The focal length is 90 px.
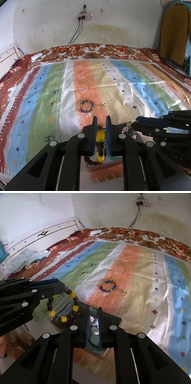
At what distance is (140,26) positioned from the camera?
876 mm

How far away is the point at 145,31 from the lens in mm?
928

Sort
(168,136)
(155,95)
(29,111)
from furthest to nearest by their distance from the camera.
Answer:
1. (155,95)
2. (29,111)
3. (168,136)

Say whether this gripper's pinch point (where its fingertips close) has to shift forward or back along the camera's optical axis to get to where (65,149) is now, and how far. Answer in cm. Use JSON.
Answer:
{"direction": "back", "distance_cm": 6.7}

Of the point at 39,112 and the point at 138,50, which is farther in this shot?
the point at 138,50

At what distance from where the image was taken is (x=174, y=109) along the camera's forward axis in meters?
0.334

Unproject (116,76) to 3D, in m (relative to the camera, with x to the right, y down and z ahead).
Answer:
(0.128, -0.115, 0.540)

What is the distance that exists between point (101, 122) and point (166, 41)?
1.331 m

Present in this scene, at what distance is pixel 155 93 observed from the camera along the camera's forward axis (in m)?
0.434

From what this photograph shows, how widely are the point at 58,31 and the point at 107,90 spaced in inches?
37.83

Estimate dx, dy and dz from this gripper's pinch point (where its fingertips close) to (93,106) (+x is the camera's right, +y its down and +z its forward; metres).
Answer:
(-0.016, 0.005, 0.225)

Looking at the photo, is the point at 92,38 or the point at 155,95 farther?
the point at 92,38

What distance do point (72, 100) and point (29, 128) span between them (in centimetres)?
21.5

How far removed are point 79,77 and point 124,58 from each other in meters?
0.607

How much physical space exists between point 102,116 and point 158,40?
1.555 meters

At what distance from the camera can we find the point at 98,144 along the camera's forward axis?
0.106 m

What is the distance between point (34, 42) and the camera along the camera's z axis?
800 millimetres

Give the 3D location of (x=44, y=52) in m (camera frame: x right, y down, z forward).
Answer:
(-0.610, -0.502, 0.859)

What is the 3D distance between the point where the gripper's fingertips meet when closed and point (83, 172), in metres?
0.164

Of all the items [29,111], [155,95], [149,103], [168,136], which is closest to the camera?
[168,136]

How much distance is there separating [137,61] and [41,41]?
3.863ft

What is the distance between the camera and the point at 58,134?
0.802 feet

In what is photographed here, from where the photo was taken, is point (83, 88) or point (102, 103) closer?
point (102, 103)

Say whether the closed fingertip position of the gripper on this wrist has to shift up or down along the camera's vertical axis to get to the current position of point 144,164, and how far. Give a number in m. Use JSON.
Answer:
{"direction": "down", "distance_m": 0.017}

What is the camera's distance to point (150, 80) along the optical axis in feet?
1.806

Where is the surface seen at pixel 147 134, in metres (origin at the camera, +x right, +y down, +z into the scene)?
(0.076, 0.058, 0.108)

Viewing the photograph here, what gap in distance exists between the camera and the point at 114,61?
0.781 meters
